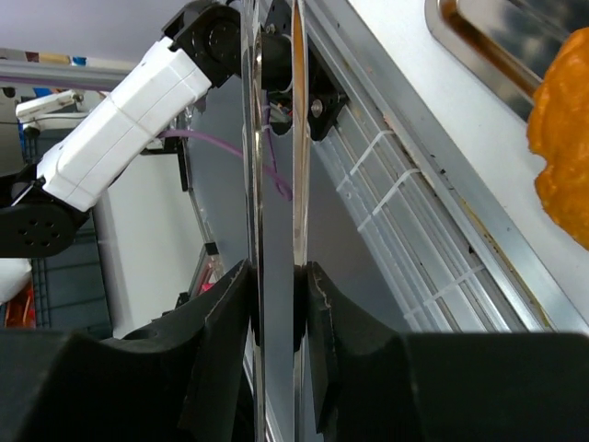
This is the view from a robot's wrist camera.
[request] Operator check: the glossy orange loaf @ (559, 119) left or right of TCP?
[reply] right
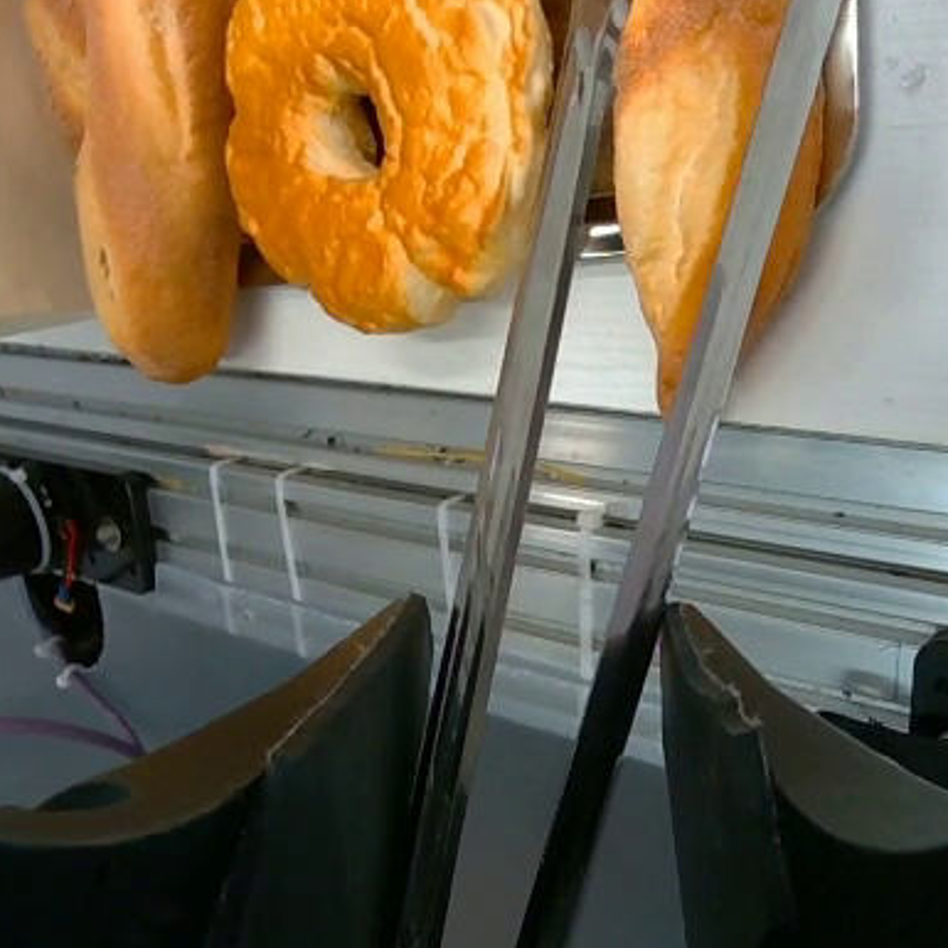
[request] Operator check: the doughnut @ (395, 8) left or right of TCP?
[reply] left
